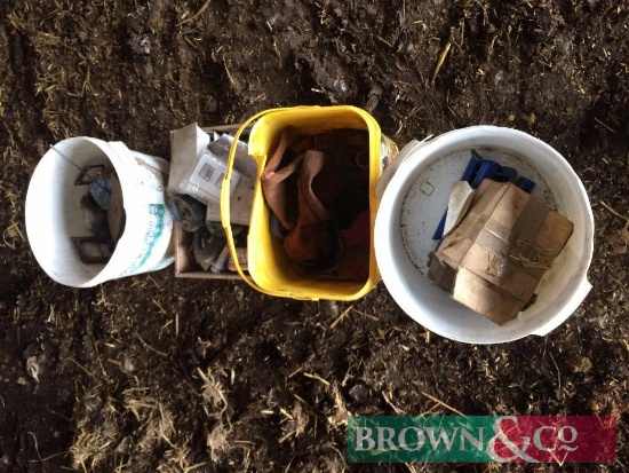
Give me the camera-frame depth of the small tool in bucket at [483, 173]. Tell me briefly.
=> Around 135 centimeters.
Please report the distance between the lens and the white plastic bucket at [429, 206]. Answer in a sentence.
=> The camera is 138 centimeters from the white plastic bucket at [429, 206].
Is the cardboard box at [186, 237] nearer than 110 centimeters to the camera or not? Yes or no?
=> No.
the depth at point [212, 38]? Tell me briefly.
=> That's 156 centimeters.
